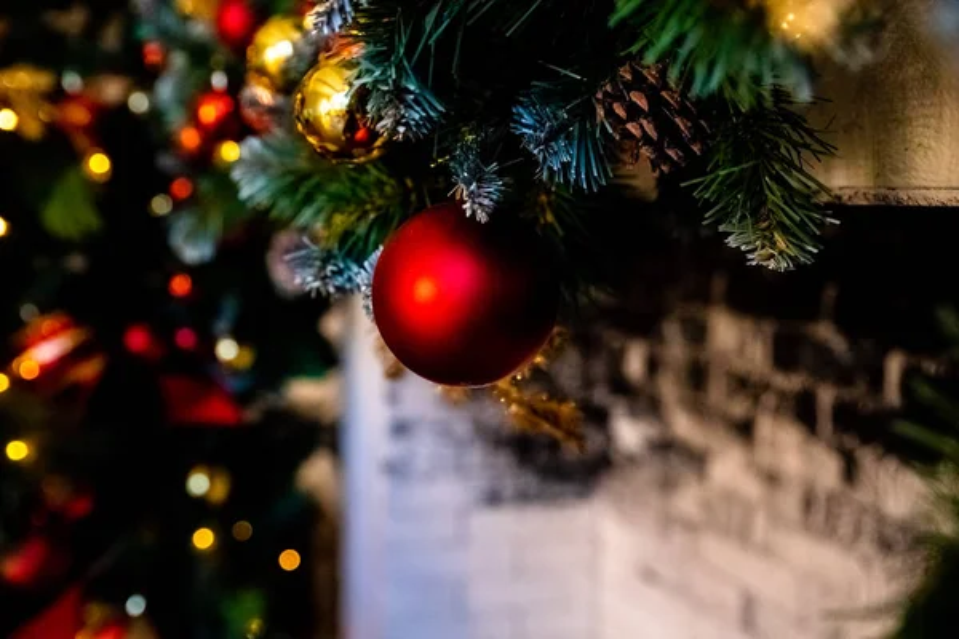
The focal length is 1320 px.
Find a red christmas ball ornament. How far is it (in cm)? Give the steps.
Position in the image: (464, 296)
Endpoints: (374, 272), (553, 323)
Size in pixels = sqrt((553 - 374)**2 + (323 - 272)**2) = 186 px
Actual size ~ 7.3 cm
Distance = focal length * actual size / size in pixels = 1320 * 7.3 / 186 = 51.8 cm
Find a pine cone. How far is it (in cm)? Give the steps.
Position in the image: (651, 117)
Endpoints: (612, 79), (691, 157)
Size in pixels = sqrt((691 - 612)**2 + (157 - 79)**2) = 111 px
Actual size ~ 4.2 cm
Distance = focal length * actual size / size in pixels = 1320 * 4.2 / 111 = 49.9 cm
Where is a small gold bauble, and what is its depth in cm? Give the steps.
Position in the image: (336, 114)
Endpoints: (315, 66), (357, 162)
Size in pixels = sqrt((357 - 315)**2 + (162 - 66)**2) = 105 px
Actual size ~ 4.5 cm
Distance = focal length * actual size / size in pixels = 1320 * 4.5 / 105 = 56.6 cm
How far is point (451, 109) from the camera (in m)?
0.544
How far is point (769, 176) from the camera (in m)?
0.498
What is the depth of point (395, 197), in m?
0.618
